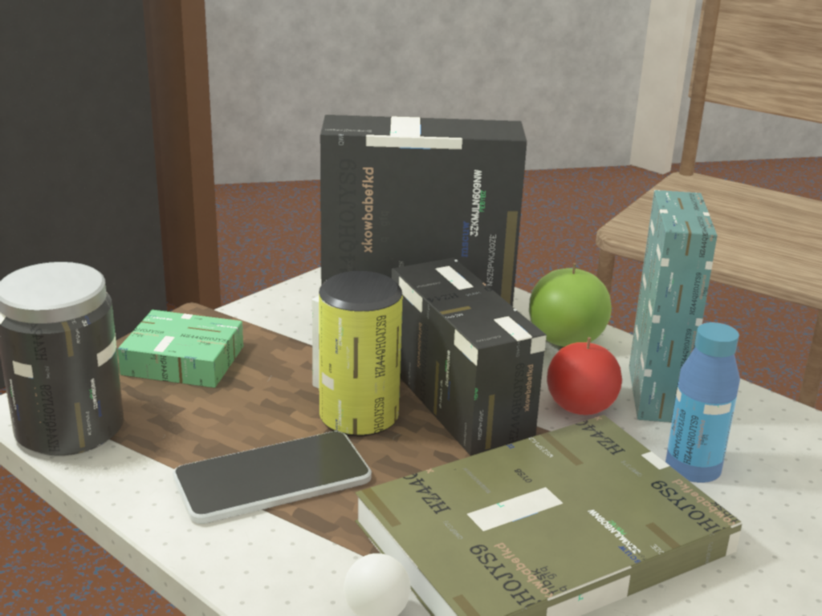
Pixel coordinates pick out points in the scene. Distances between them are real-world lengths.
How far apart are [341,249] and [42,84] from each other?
4.349 feet

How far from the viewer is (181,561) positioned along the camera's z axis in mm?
750

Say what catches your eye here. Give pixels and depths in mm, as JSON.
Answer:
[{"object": "bottle", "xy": [705, 405], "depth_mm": 819}, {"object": "ball", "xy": [376, 586], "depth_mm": 681}]

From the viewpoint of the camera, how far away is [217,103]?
3.205 m

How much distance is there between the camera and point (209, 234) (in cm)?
246.9

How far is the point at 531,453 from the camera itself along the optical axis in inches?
32.74

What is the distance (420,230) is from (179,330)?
234 mm

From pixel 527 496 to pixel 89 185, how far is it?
168.0 cm

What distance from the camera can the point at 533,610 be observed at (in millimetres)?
687

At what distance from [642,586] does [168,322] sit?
19.26 inches

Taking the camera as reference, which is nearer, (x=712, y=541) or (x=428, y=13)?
(x=712, y=541)

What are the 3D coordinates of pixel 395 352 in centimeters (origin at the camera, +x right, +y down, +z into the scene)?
(-1.2, 3.5, 86.9)

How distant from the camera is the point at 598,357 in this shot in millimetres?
906

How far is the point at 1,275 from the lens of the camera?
215.8 centimetres

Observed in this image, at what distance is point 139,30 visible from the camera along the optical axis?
220.4 centimetres

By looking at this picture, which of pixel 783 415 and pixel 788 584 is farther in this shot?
pixel 783 415

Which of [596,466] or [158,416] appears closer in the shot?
[596,466]

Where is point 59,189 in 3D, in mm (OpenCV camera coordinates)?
(-705, -237, 2190)
